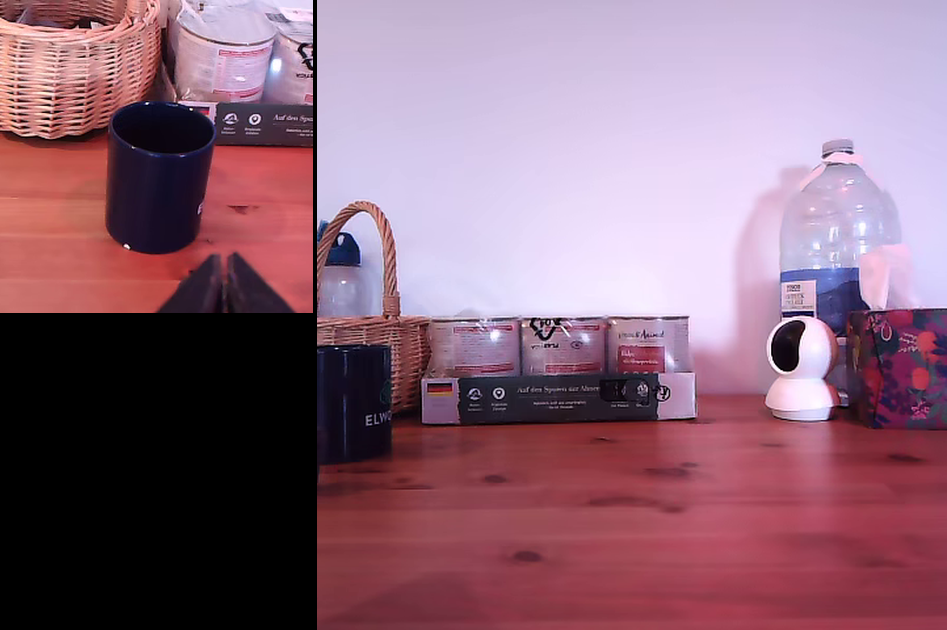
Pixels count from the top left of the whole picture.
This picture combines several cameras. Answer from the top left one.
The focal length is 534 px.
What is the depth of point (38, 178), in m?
0.488
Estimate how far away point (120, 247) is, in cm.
42.7
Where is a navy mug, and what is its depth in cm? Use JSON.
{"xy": [160, 174], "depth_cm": 38.2}
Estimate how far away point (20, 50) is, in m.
0.468
